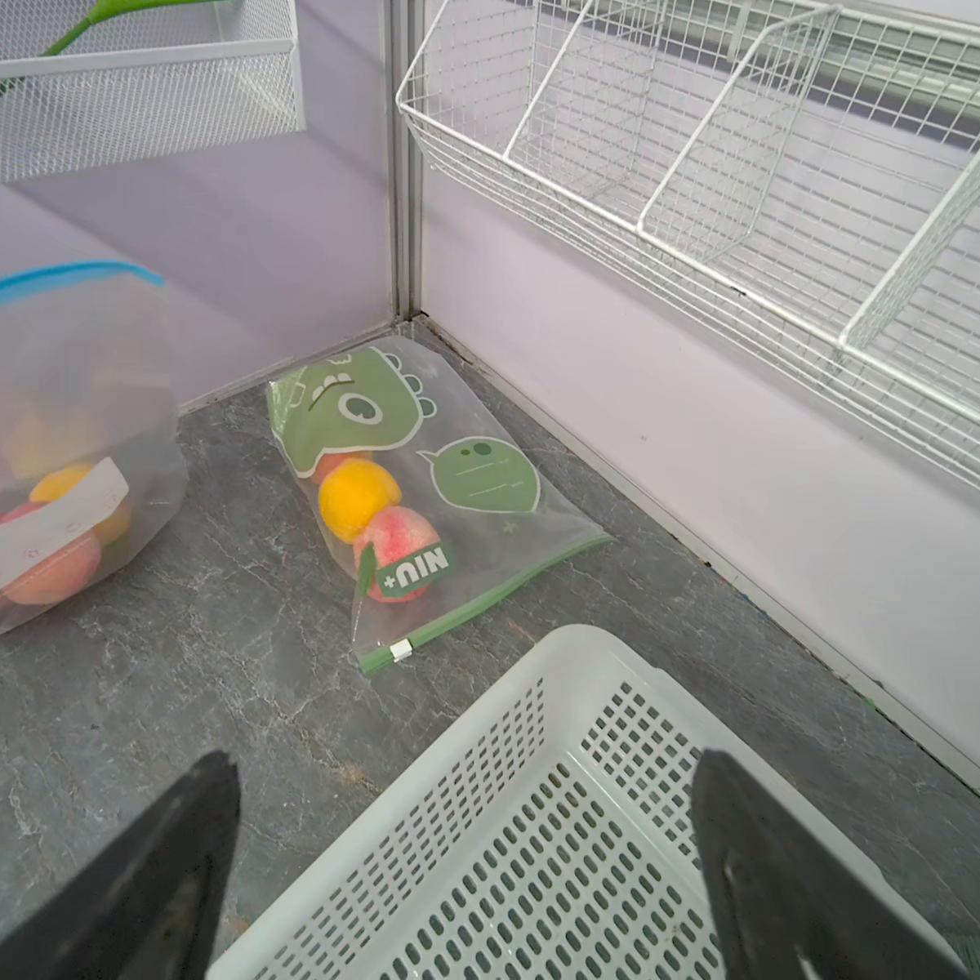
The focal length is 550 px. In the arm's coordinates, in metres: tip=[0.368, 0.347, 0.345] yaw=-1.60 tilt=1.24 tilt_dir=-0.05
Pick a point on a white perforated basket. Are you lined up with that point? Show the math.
White perforated basket: at (518, 862)
Where the gripper would land if lowered vertically: (425, 977)
Offset right in the picture ~ 0.059 m
Offset up in the picture ~ 0.055 m
Picture right, in the arm's axes = (cos(yaw), sin(yaw)) = (cos(-1.60), sin(-1.60)) = (-0.029, -1.000)
Picture up, in the arm's axes = (-sin(yaw), cos(yaw)) = (1.000, -0.029)
Move = offset right * picture right + offset up * picture up = 0.059 * (-0.029, -1.000) + 0.055 * (1.000, -0.029) = (0.053, -0.061) m
Goal = tip + move = (0.368, 0.347) + (0.053, -0.061) = (0.421, 0.286) m
Length of the move = sqrt(0.053**2 + (-0.061)**2) = 0.081 m
Lined up (within 0.02 m)? 0.081 >= 0.02, so no
